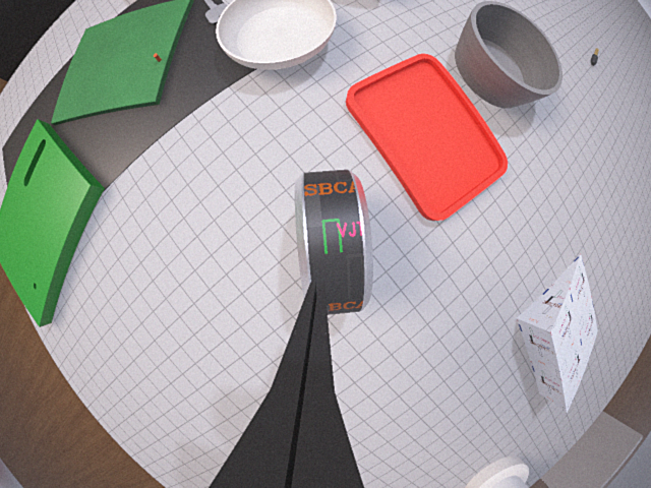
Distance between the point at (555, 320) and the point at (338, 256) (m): 0.200
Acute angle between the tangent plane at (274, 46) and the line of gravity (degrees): 90
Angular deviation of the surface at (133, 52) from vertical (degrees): 90
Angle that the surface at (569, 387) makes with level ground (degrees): 23
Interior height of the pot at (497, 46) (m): 0.050
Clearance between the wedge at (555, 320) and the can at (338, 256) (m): 0.160
